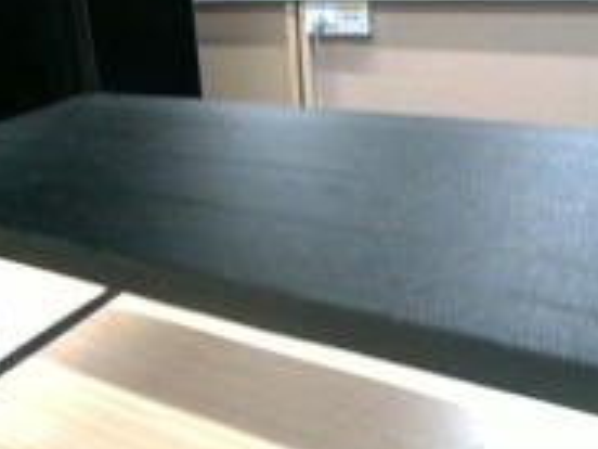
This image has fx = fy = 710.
Give the depth of pixel (x=411, y=99) relative to the camera. Tell me briefly. -> The camera is 154.5 cm from pixel (x=411, y=99).
Give me the depth of pixel (x=232, y=248). Tell me briefly. -> Roughly 21.6 cm.
Estimate how far from the lens pixel (x=534, y=395) is. Tell me briefly. -> 16.0 cm or so.
I'd like the distance from the camera to pixel (x=424, y=216). Tell me briefly. -> I'd say 23.1 cm.
Can you measure pixel (x=411, y=99) to pixel (x=232, y=248)? Tell me briefly. -> Roughly 138.4 cm in a straight line.
Report the depth value at pixel (x=433, y=388). Tell me briefly. -> Close to 37.1 cm.
